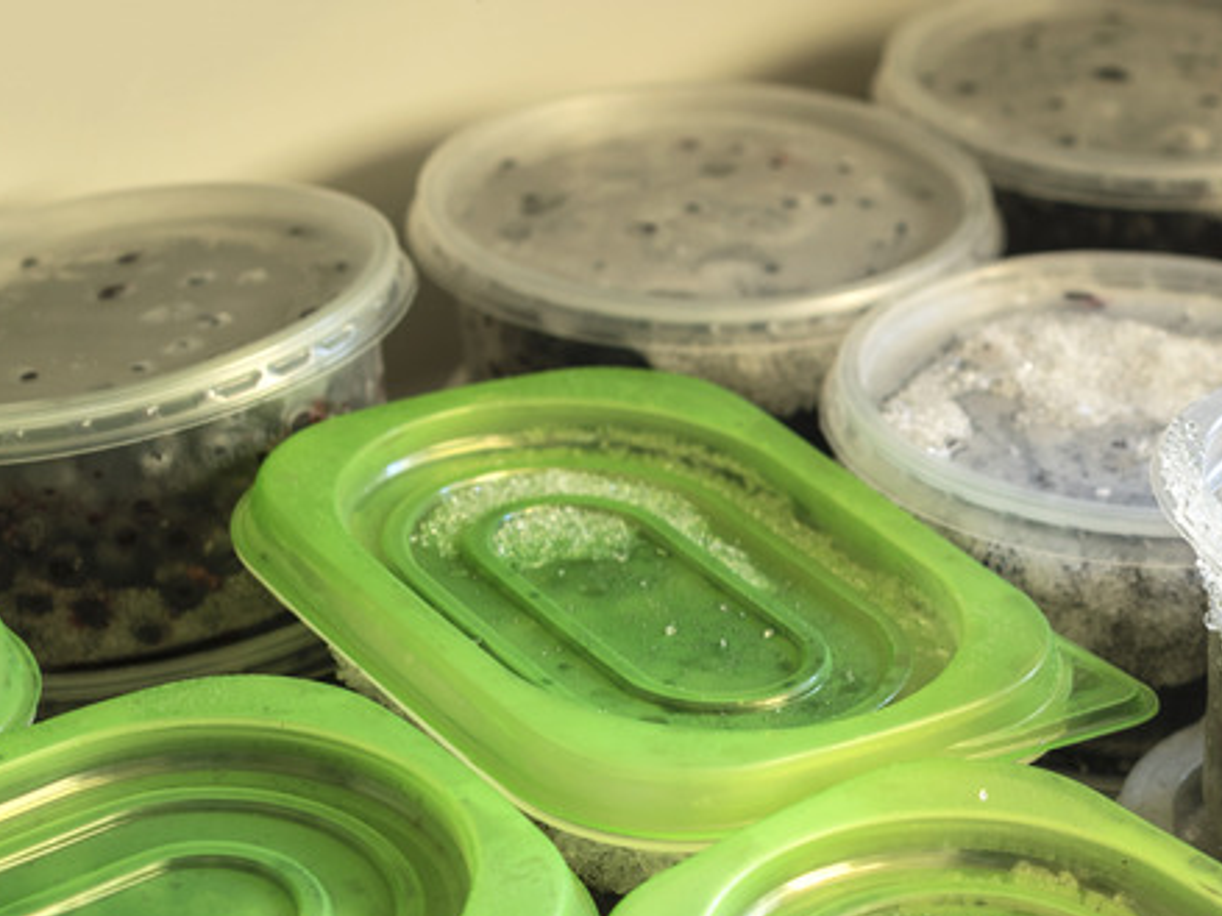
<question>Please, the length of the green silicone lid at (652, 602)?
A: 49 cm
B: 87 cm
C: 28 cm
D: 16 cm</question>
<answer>D: 16 cm</answer>
